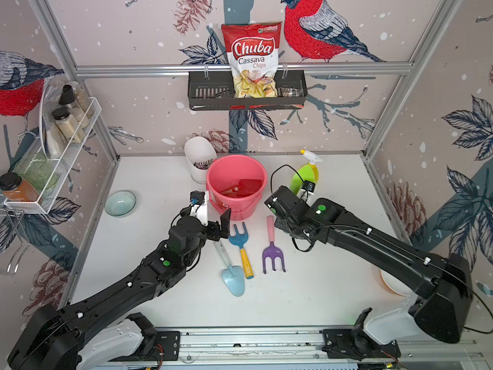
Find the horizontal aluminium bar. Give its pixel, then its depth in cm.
(345, 69), 98.4 cm
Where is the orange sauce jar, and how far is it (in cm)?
(23, 191), 62.3 cm
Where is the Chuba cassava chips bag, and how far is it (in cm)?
(253, 51), 81.8 cm
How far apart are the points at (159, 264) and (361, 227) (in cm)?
42.5
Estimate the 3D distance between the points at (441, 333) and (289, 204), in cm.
32.9
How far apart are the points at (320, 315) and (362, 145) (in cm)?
80.4
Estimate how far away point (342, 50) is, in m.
0.938
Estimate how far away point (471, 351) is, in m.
0.742
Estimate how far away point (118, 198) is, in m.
1.031
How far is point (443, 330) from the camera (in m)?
0.429
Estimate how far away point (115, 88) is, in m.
1.032
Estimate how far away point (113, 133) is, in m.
1.194
